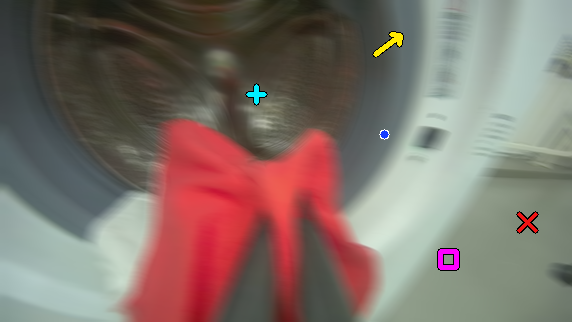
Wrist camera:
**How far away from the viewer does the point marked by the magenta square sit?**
69.8 cm

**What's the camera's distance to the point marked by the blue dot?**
20.0 cm

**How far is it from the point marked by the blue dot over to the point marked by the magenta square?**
75.7 cm

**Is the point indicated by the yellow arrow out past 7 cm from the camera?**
Yes

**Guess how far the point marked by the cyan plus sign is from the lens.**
48.0 cm

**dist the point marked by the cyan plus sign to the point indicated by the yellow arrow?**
35.7 cm

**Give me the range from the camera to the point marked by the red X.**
94.2 cm

